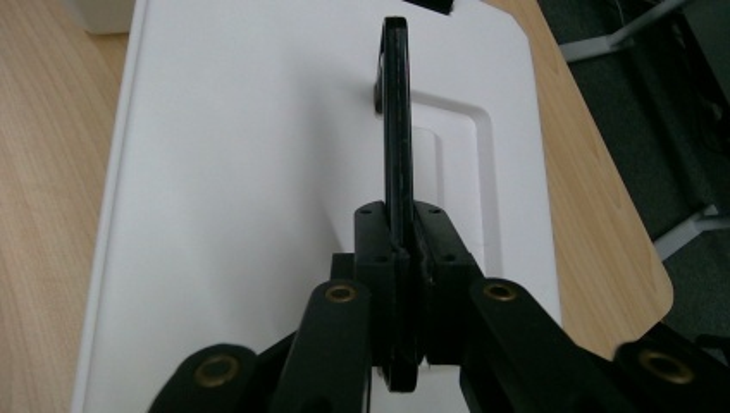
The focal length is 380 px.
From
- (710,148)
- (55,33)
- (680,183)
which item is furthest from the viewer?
(710,148)

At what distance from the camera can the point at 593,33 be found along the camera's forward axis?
4.461ft

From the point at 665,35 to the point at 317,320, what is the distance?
6.751ft

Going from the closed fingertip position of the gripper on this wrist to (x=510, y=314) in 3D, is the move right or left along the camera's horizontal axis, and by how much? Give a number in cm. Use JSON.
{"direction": "right", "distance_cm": 1.7}

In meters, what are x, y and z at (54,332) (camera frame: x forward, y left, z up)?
(0.193, 0.161, -0.066)

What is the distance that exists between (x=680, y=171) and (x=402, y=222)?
177.2 cm

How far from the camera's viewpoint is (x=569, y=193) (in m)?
0.334

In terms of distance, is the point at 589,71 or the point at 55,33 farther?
the point at 589,71

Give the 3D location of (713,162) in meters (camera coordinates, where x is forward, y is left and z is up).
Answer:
(1.490, -1.399, 0.175)

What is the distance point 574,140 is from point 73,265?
396 mm

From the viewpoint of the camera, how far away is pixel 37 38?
0.215 metres

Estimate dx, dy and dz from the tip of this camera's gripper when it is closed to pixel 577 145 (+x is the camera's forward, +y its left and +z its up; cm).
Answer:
(23.7, -19.1, 6.4)

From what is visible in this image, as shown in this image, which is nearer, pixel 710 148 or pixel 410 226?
pixel 410 226

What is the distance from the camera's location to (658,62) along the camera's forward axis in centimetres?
148.5

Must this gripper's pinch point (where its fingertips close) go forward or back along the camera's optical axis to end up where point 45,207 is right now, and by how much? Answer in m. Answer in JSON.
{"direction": "forward", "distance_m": 0.089}

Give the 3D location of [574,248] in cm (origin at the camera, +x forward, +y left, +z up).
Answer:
(32.4, -18.3, -3.7)

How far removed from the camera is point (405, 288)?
88mm

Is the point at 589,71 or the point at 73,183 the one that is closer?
the point at 73,183

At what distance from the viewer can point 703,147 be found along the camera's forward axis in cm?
148.6

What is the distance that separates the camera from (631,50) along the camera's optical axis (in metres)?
1.434

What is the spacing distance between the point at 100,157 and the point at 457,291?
0.225 metres

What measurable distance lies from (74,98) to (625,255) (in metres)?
0.445

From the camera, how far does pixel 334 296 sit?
2.84 inches

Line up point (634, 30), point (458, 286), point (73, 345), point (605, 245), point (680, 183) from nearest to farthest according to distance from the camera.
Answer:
1. point (458, 286)
2. point (73, 345)
3. point (605, 245)
4. point (634, 30)
5. point (680, 183)

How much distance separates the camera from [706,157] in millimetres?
1481

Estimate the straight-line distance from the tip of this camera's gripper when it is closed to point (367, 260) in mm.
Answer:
34

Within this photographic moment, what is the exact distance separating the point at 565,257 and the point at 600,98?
1.272 meters
